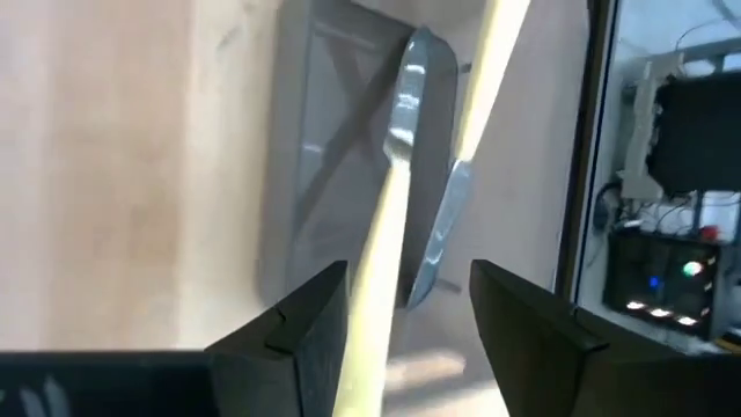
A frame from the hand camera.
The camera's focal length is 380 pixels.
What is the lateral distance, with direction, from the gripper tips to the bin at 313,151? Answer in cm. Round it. Approximately 4cm to the left.
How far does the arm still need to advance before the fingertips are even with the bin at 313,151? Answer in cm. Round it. 10cm from the fingertips.
